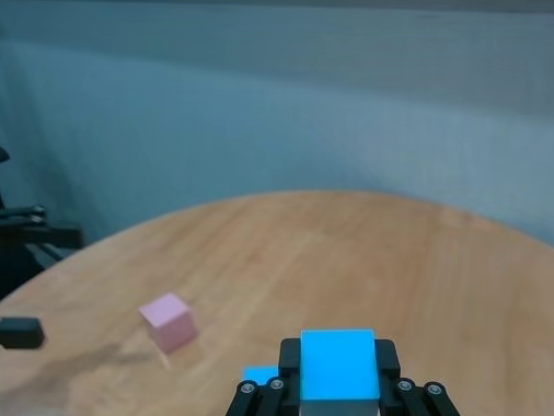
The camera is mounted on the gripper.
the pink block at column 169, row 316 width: 3.6 centimetres
